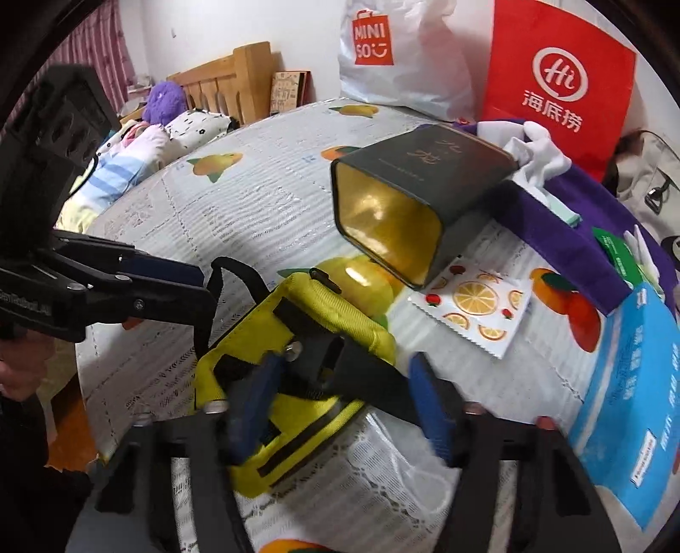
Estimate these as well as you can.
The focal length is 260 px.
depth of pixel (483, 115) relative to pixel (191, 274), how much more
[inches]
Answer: Roughly 6.5 inches.
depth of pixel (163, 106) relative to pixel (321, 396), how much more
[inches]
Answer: Roughly 36.0 inches.
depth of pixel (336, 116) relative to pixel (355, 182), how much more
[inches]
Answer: Roughly 8.0 inches.
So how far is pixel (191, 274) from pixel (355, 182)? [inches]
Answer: 4.7 inches
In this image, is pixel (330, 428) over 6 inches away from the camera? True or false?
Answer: false
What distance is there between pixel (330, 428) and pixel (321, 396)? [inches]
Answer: It comes to 0.6 inches.
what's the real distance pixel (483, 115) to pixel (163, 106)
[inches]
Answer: About 68.7 inches.
